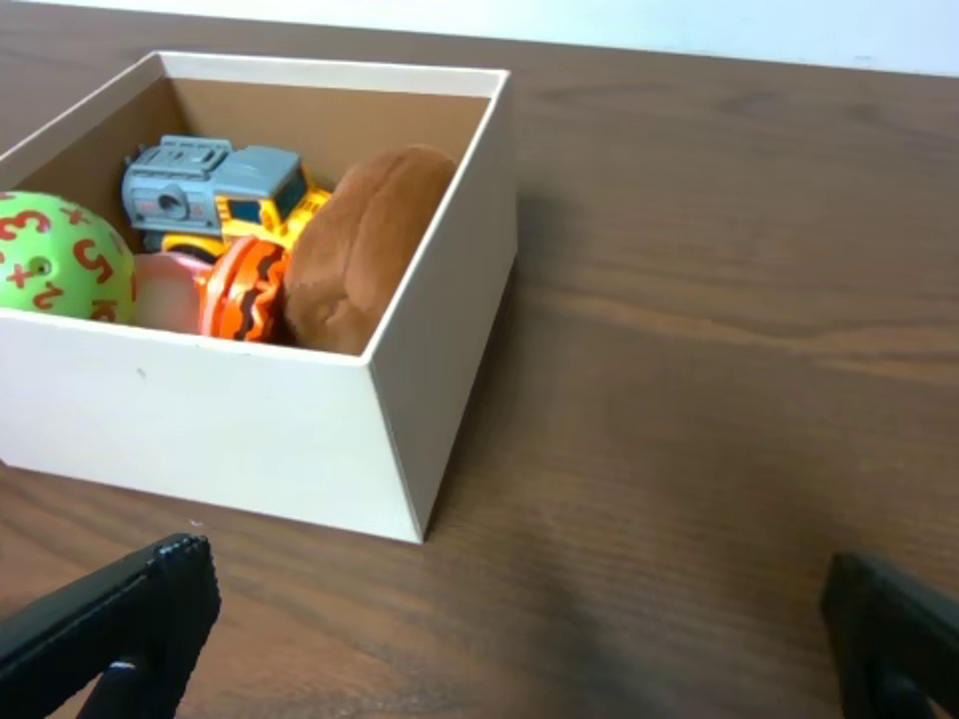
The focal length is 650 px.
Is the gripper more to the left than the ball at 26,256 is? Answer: No
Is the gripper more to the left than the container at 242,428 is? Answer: No
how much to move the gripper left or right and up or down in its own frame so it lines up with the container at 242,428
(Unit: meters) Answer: left 0.088 / down 0.036
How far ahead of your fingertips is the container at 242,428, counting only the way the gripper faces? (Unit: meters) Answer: 0.107
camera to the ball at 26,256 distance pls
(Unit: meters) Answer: 0.215
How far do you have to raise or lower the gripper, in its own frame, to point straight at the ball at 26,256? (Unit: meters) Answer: up 0.012
